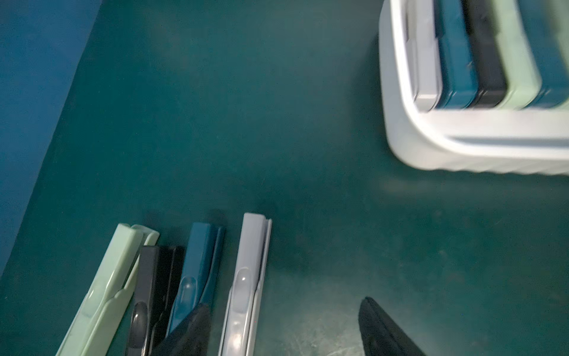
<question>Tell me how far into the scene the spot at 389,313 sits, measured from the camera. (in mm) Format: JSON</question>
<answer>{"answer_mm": 191}</answer>
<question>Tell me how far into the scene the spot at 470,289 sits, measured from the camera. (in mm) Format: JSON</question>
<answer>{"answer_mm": 191}</answer>
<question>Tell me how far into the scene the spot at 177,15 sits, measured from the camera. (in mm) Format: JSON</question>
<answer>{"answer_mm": 298}</answer>
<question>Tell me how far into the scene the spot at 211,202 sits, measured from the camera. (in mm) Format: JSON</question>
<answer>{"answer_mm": 227}</answer>
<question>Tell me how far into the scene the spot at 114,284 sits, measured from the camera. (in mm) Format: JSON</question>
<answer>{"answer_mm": 186}</answer>
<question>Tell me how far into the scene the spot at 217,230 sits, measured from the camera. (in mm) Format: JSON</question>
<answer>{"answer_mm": 207}</answer>
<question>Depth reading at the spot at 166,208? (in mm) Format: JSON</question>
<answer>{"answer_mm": 229}</answer>
